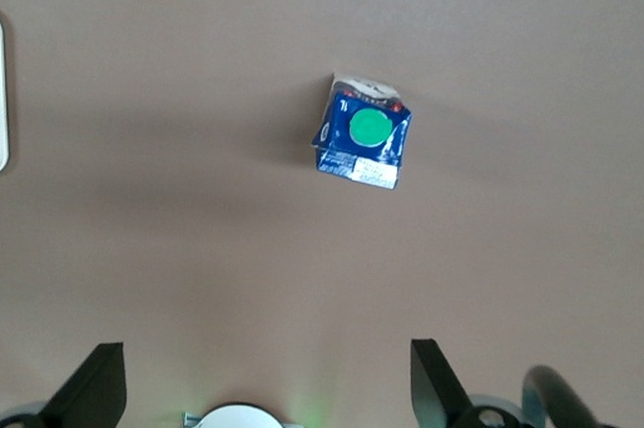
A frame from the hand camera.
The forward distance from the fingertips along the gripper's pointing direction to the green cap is 26.2 cm.
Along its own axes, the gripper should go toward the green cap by 7.3 cm to the right and 7.0 cm up.
